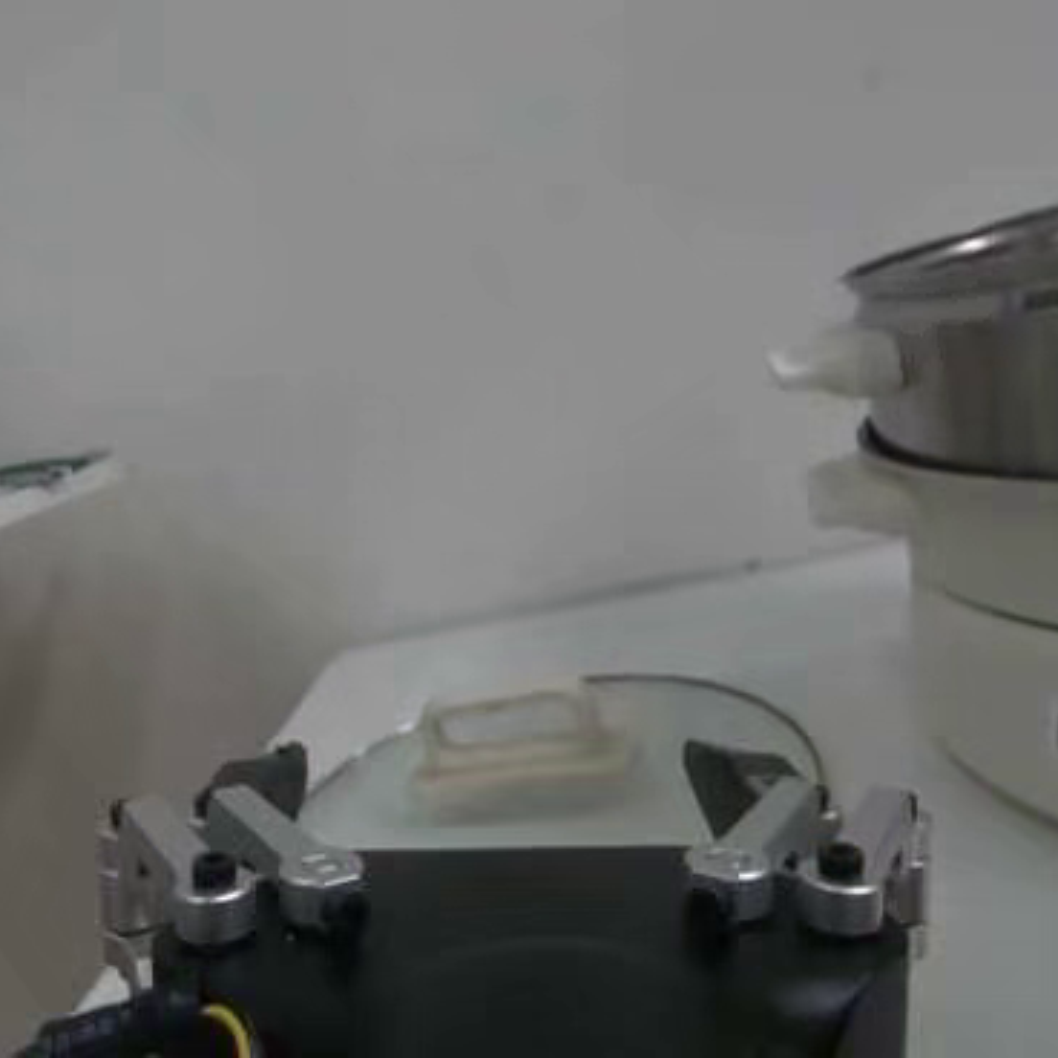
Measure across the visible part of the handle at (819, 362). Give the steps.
Real span ≈ 5.2 cm
Edge pixels: (769, 362), (901, 362)
Span in pixels = 901 - 769 = 132 px
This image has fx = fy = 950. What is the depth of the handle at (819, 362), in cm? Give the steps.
Depth = focal length * real span / span in pixels = 950 * 5.2 / 132 = 37.4 cm
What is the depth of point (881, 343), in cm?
36.6
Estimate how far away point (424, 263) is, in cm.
71.3
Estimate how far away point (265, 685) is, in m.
0.837
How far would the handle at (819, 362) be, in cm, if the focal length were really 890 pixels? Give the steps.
Depth = focal length * real span / span in pixels = 890 * 5.2 / 132 = 35.1 cm
